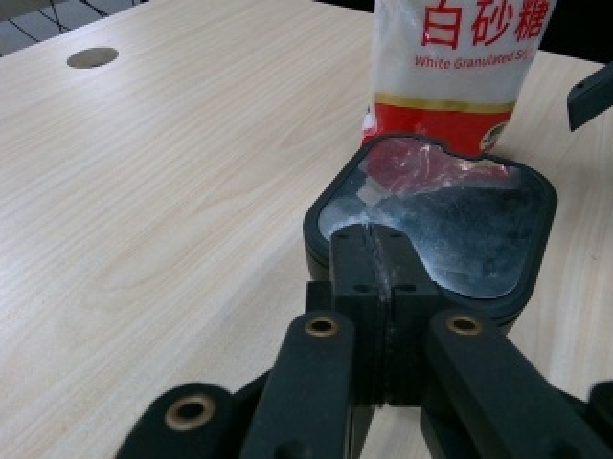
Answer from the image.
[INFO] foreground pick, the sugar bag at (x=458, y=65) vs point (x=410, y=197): point (x=410, y=197)
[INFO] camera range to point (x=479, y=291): 9 cm
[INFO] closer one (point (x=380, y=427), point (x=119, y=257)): point (x=380, y=427)
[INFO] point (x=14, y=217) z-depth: 28 cm
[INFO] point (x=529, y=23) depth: 20 cm
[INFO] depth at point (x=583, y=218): 25 cm
